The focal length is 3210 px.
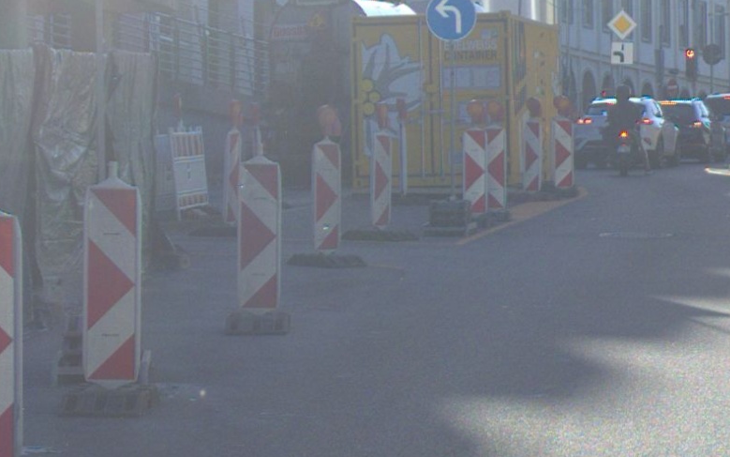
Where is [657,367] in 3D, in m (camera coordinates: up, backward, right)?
(-0.85, -19.63, 1.79)

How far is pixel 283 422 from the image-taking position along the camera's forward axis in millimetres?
16420

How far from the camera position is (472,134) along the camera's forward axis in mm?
48260

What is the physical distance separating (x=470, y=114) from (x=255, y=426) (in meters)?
32.1

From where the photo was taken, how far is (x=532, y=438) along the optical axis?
15.7 meters

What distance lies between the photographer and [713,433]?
52.4 feet

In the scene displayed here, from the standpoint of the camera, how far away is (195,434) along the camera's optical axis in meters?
15.8

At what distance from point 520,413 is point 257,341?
480 centimetres

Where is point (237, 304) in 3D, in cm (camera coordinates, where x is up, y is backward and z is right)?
(-58, -2503, -99)

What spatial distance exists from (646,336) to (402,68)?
26599mm

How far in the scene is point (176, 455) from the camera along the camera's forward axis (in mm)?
14946

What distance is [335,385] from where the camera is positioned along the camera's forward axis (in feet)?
60.7

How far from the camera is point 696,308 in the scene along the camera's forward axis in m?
24.8

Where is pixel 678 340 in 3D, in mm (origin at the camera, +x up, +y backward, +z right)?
(-749, -21564, 2116)

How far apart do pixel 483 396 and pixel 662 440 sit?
7.60ft

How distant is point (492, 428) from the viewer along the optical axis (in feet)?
53.8
